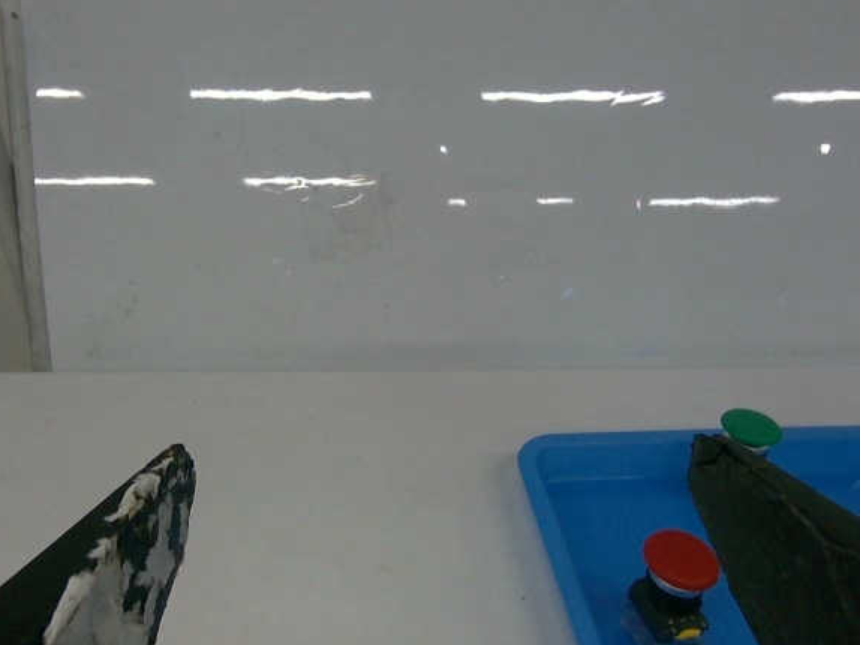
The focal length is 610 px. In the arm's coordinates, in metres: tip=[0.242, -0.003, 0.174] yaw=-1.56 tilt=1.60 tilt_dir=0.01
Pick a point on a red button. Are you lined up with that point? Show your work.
Red button: at (688, 552)
Where the gripper would land if lowered vertically: below the picture
Offset right in the picture ≈ 0.149 m
Offset up in the picture ≈ 0.145 m
Picture right, in the arm's axes = (cos(yaw), sin(yaw)) = (cos(-1.56), sin(-1.56)) = (0.011, -1.000)
Picture up, in the arm's axes = (-sin(yaw), cos(yaw)) = (1.000, 0.011)
Move = offset right × picture right + offset up × picture up = 0.149 × (0.011, -1.000) + 0.145 × (1.000, 0.011) = (0.147, -0.147) m
Goal = tip + move = (0.242, -0.003) + (0.147, -0.147) = (0.389, -0.150) m
Distance to move = √(0.147² + (-0.147)²) = 0.208 m
Lined up (within 0.02 m)? 0.208 ≥ 0.02, so no
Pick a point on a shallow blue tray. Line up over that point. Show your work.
Shallow blue tray: at (601, 488)
Where the gripper would land if lowered vertically: below the picture
Offset right in the picture ≈ 0.150 m
Offset up in the picture ≈ 0.266 m
Picture right, in the arm's axes = (cos(yaw), sin(yaw)) = (cos(-1.56), sin(-1.56)) = (0.011, -1.000)
Picture up, in the arm's axes = (-sin(yaw), cos(yaw)) = (1.000, 0.011)
Move = offset right × picture right + offset up × picture up = 0.150 × (0.011, -1.000) + 0.266 × (1.000, 0.011) = (0.268, -0.147) m
Goal = tip + move = (0.242, -0.003) + (0.268, -0.147) = (0.510, -0.150) m
Distance to move = √(0.268² + (-0.147)²) = 0.306 m
Lined up to begin with (within 0.02 m)? 0.306 ≥ 0.02, so no
